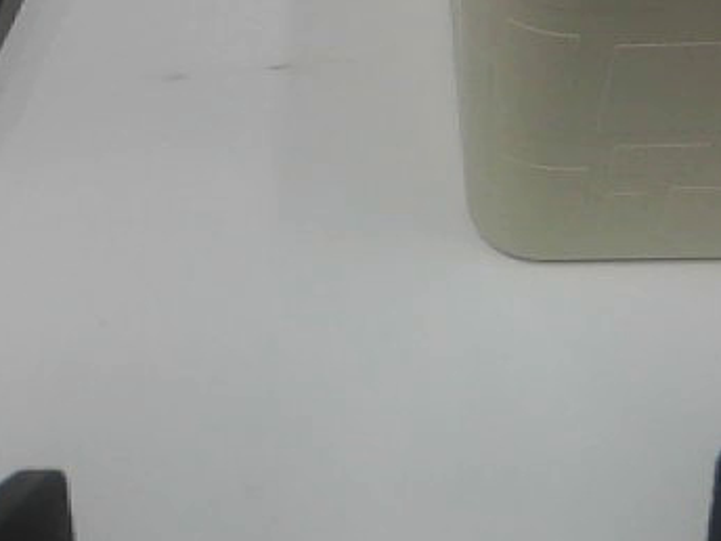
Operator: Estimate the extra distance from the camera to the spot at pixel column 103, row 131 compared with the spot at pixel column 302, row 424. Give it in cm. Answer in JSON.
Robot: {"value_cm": 11.2}
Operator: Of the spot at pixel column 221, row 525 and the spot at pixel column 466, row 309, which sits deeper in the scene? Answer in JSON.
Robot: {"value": "spot at pixel column 466, row 309"}
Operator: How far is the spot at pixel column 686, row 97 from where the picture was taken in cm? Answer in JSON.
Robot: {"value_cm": 37.6}
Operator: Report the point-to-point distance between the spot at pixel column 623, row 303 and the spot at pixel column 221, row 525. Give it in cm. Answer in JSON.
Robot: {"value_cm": 19.4}
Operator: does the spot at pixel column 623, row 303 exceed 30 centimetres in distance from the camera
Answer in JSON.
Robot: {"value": true}
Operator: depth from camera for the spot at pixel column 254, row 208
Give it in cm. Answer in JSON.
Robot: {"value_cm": 49.3}
